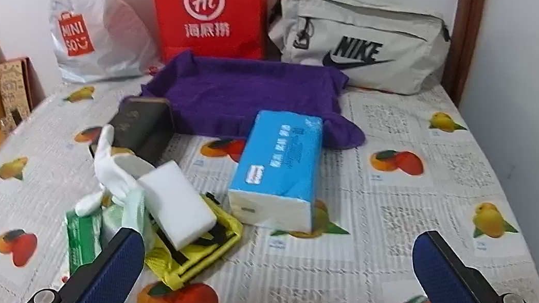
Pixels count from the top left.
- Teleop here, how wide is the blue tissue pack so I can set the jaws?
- About 9 cm.
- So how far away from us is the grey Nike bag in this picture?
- About 57 cm.
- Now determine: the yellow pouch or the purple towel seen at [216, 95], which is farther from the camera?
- The purple towel.
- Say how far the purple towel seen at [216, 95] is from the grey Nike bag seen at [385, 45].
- About 34 cm.
